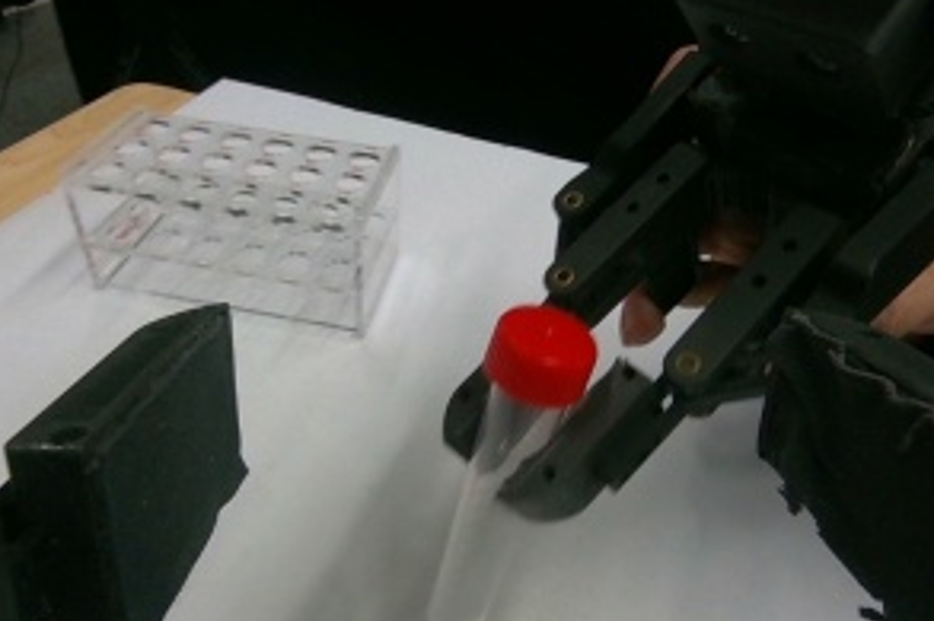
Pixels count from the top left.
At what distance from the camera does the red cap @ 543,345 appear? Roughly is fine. 13 centimeters
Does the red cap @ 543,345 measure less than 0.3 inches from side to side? no
